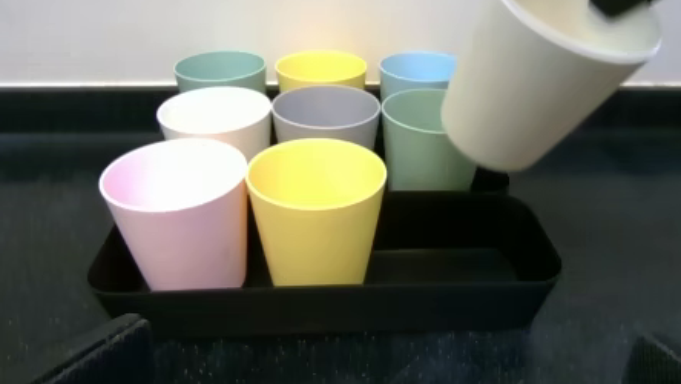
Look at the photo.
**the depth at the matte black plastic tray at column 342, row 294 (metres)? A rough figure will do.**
about 0.26 m

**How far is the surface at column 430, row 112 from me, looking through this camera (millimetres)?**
about 366 mm

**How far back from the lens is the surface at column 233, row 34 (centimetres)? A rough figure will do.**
about 46 cm

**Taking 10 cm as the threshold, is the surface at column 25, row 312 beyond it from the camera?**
yes

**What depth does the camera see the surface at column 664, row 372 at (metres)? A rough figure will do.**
about 0.07 m

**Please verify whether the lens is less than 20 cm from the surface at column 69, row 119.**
no

